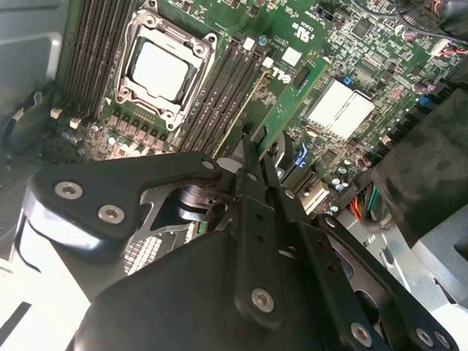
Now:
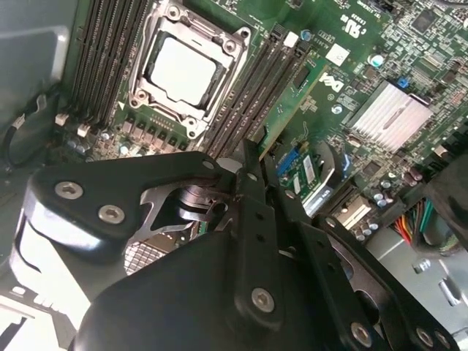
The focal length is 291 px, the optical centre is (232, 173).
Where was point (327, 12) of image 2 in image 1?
[280, 20]
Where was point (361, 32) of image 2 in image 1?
[310, 37]
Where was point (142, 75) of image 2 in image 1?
[126, 75]
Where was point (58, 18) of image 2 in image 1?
[51, 26]
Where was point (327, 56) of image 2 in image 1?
[283, 58]
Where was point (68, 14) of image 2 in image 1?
[60, 22]
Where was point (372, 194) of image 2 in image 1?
[331, 180]
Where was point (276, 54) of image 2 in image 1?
[239, 56]
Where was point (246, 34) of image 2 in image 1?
[213, 39]
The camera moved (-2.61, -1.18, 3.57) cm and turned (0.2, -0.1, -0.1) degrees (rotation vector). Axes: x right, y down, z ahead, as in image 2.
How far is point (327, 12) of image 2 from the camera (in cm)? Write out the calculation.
Match in image 1: (280, 20)
Lens distortion: small
With the camera's turn undone = (280, 20) rotated by (-0.2, 0.1, 0.1) degrees = (281, 21)
Disparity in x = 281 − 327 = -46 px
Pixels from centre = 281 − 232 = 49 px
Depth = (focal length × move right − pixels from centre × move ahead) / disparity = (291 × (-2.61) − 49 × 3.57) / (-46) = (-759.51 − 174.93) / (-46) = -934.44 / (-46) = 20.3 cm
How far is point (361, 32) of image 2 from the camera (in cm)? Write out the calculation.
Match in image 1: (310, 37)
Lens distortion: small
With the camera's turn undone = (310, 37) rotated by (-0.2, 0.1, 0.1) degrees = (311, 38)
Disparity in x = 311 − 361 = -50 px
Pixels from centre = 311 − 232 = 79 px
Depth = (focal length × move right − pixels from centre × move ahead) / disparity = (291 × (-2.61) − 79 × 3.57) / (-50) = (-759.51 − 282.03) / (-50) = -1041.54 / (-50) = 20.8 cm
